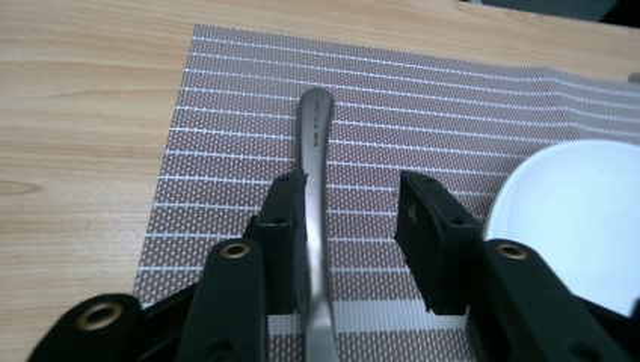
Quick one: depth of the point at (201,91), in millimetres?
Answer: 163 millimetres
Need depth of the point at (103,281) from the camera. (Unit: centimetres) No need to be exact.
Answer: 11 centimetres
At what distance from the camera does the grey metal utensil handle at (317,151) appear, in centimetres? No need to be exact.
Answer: 15 centimetres
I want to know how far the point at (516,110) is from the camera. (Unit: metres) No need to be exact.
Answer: 0.20 metres
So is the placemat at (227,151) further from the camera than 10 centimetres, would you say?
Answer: Yes
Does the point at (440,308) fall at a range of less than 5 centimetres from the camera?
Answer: No
